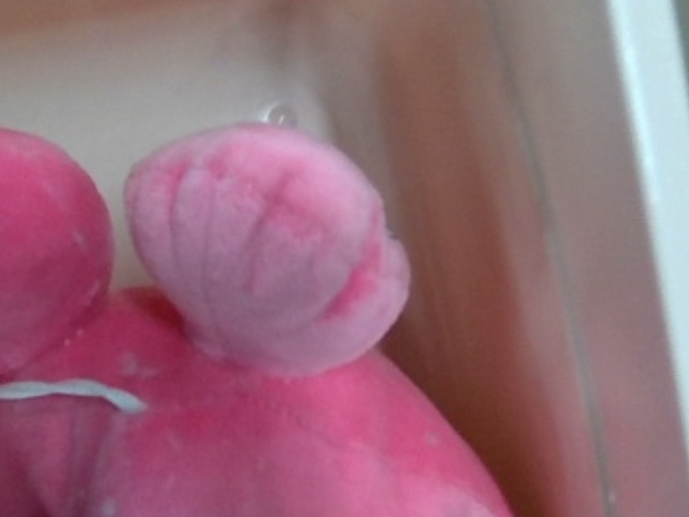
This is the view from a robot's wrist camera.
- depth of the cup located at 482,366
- I can't tell, because I don't see any cup.
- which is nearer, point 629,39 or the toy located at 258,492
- Point 629,39.
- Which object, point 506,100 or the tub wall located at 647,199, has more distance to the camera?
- Point 506,100.
